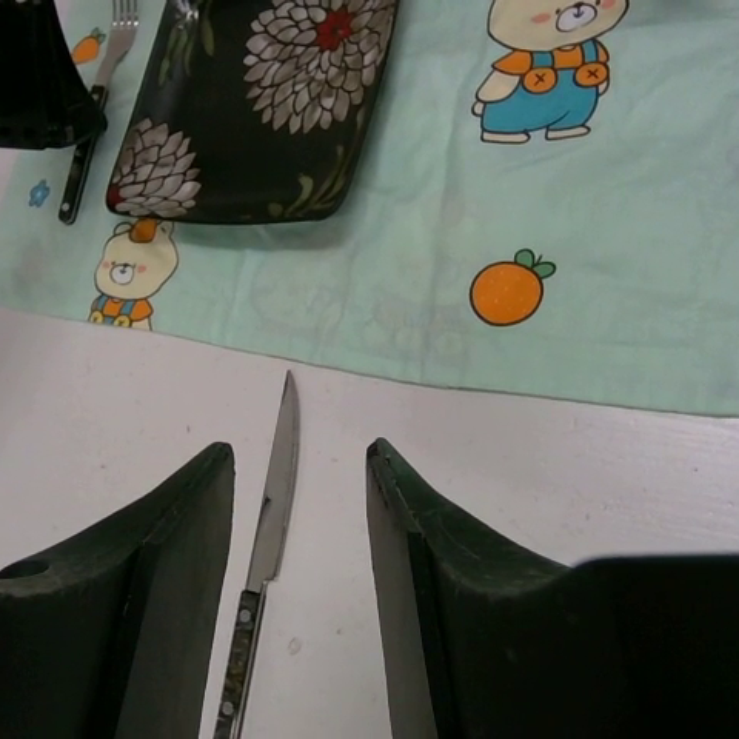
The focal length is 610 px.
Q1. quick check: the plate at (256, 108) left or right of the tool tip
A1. Left.

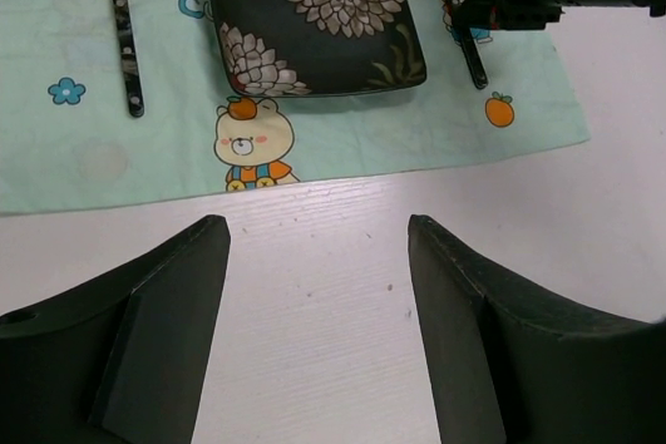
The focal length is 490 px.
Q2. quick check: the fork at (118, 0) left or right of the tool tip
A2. Left.

